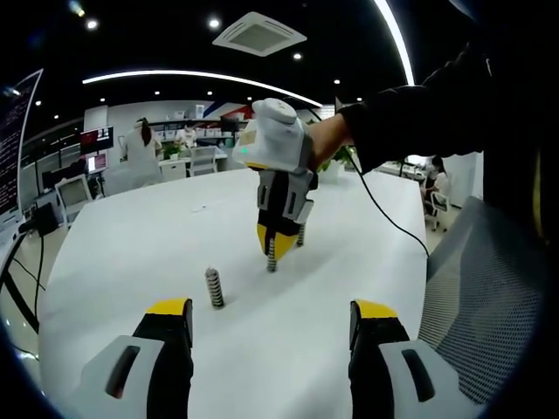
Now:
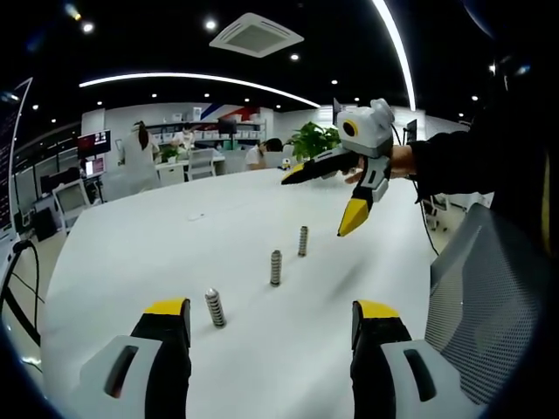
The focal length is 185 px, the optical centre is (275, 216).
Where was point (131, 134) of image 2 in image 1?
[134, 131]
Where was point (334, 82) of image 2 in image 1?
[336, 82]
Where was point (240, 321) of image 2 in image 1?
[240, 306]
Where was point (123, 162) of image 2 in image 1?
[125, 159]
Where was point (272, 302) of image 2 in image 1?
[270, 286]
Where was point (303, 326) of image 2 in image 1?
[299, 309]
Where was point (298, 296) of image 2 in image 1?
[295, 281]
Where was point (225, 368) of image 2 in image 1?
[221, 347]
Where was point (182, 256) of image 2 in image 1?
[183, 244]
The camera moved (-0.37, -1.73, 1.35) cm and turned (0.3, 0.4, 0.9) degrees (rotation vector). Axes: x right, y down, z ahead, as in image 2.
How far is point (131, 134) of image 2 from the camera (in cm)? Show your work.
Match in image 1: (134, 131)
Lens distortion: too large to triangulate
Depth ≈ 160.4 cm
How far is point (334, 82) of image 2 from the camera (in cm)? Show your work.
Match in image 1: (336, 82)
Lens distortion: too large to triangulate
Depth ≈ 380.3 cm
